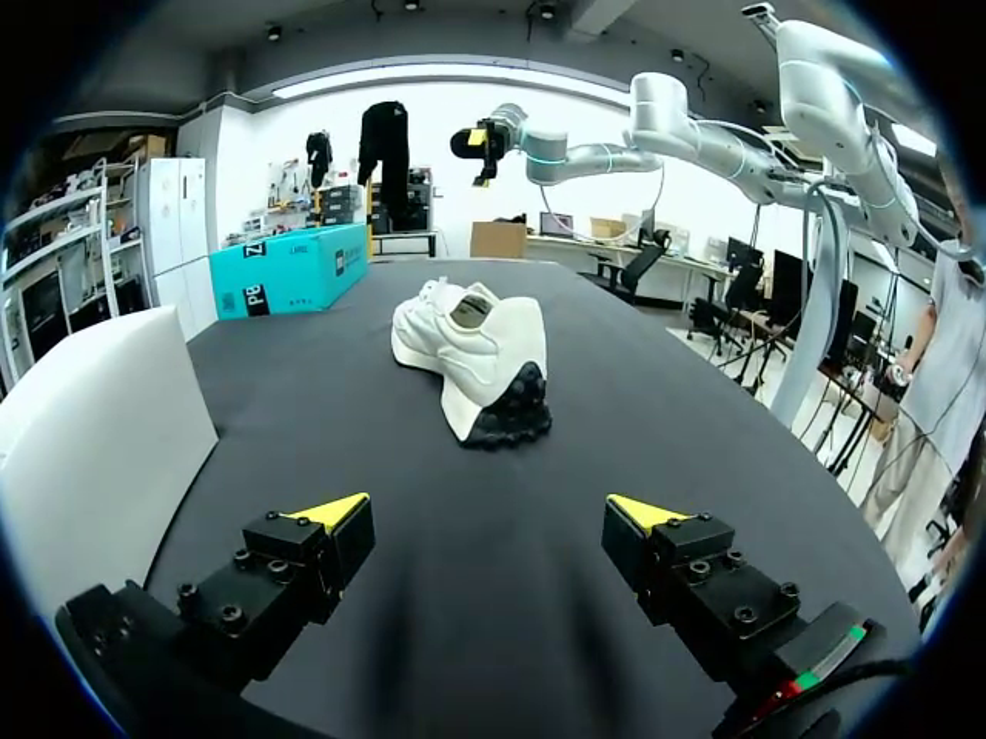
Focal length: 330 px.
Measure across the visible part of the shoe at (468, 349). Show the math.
Physical size ≈ 14.2 cm
Edge pixels: (464, 288), (475, 445)
Size in pixels = √((475 − 464)² + (445 − 288)²) = 157 px
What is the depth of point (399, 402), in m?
0.323
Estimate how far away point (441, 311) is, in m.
0.294
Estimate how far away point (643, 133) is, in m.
0.447
